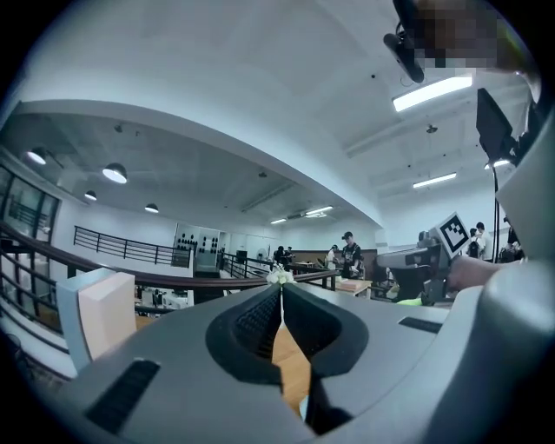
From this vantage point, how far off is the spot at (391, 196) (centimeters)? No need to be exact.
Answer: 379 centimeters.
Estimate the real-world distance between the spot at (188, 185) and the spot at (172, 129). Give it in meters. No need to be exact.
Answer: 4.14 meters.
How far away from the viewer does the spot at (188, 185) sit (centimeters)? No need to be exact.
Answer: 417 centimeters.
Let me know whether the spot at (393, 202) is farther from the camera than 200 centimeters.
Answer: Yes.
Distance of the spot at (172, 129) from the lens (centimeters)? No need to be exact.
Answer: 79 centimeters.
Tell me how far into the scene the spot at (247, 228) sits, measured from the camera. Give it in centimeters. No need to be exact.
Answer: 602 centimeters.
